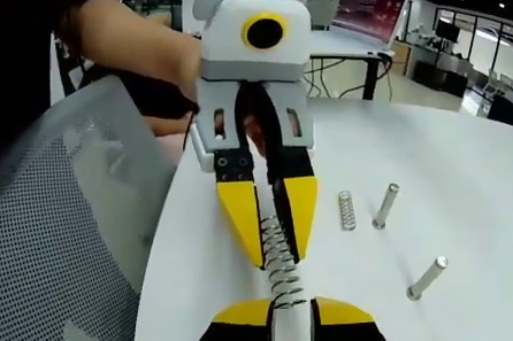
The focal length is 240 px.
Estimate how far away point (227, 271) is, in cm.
21.7
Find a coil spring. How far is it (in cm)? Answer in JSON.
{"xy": [281, 268], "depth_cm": 12.7}
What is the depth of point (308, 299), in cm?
19.9
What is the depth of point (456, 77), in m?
3.553
